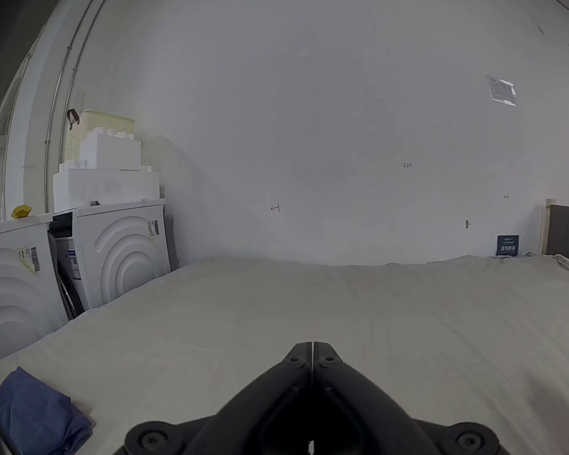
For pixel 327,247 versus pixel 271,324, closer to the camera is pixel 271,324.
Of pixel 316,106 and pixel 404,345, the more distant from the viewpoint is pixel 316,106.
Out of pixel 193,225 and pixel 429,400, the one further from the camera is pixel 193,225.
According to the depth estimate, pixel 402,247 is 1.020 m from the camera.
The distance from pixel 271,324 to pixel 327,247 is 0.644 m.
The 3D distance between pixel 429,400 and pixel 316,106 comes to 1.171 m.
